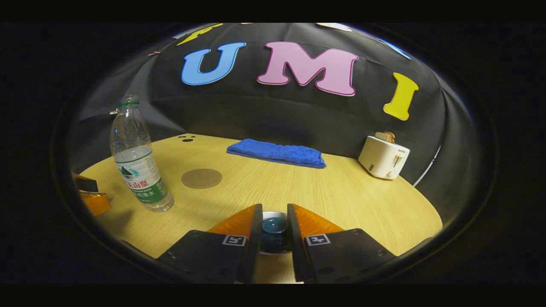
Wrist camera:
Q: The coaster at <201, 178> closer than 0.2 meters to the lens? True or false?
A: false
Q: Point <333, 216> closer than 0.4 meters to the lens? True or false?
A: true
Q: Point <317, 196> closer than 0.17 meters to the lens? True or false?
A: false
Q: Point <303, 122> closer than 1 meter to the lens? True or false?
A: true
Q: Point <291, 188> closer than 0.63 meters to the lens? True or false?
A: true
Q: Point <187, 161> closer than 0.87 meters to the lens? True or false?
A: true
